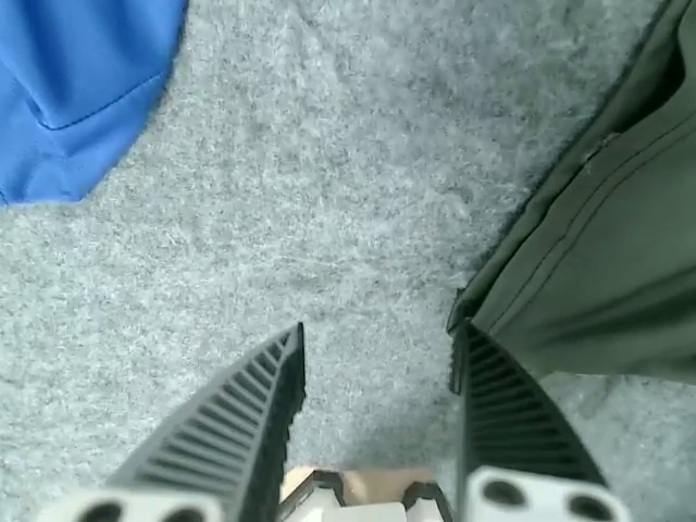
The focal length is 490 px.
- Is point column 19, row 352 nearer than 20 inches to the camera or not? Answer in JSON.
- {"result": true}
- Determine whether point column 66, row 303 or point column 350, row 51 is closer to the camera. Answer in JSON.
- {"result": "point column 350, row 51"}
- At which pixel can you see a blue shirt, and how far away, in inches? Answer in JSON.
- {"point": [76, 76], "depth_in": 5.5}
